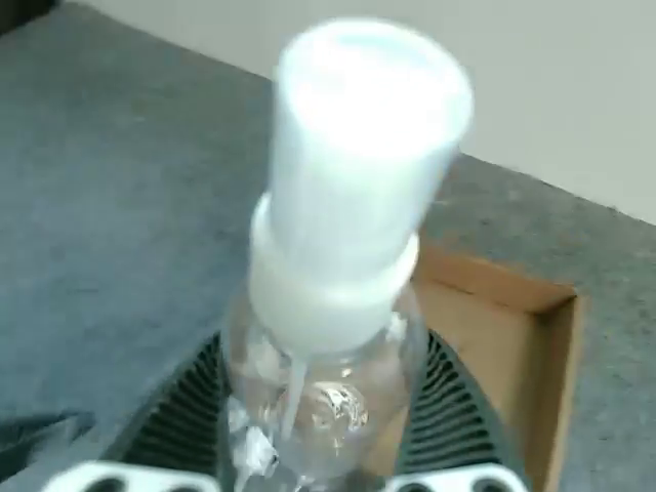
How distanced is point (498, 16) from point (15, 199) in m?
0.425

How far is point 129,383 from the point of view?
31.5 centimetres

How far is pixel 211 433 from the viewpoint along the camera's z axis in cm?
9.0

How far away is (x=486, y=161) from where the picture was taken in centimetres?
43.5

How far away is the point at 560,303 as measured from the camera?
0.324m

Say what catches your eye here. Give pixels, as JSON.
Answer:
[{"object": "capped bottle", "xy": [349, 204]}]

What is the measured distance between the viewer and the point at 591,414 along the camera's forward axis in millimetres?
306

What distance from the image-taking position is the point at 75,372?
32.0 centimetres

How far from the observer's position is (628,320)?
34.5 cm

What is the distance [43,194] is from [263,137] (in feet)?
0.661

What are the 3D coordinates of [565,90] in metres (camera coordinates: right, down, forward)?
(0.171, -0.118, 0.353)

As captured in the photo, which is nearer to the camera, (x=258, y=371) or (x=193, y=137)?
(x=258, y=371)

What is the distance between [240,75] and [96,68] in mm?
161

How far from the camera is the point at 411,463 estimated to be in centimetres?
8.5

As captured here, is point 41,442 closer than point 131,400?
Yes

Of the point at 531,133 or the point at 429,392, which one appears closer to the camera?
the point at 429,392

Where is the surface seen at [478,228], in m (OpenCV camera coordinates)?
(0.117, -0.016, 0.392)

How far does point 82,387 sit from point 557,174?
0.409 metres
